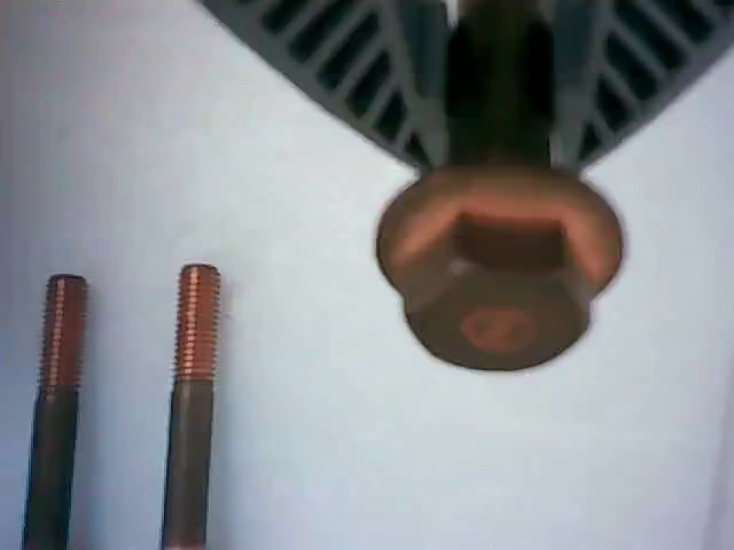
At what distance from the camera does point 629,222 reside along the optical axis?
265 millimetres

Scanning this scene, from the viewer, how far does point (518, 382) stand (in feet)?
0.902

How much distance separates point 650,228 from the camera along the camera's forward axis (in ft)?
0.877

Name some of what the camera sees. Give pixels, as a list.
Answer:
- copper bolt (499,268)

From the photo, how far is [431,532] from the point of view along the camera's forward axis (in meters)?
0.284

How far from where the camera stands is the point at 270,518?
0.902ft

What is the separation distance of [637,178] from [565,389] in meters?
0.114

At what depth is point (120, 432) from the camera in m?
0.261

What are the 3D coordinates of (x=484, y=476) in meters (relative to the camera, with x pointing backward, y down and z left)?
(-0.283, 0.112, -0.070)

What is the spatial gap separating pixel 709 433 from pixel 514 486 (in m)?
0.114

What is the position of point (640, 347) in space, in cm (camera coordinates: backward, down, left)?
(-27.7, 4.2, -15.1)

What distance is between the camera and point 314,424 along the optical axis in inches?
10.61

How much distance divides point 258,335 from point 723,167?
24.9 cm

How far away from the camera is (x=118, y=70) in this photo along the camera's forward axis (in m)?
0.234

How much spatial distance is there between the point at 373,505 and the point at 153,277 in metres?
0.165
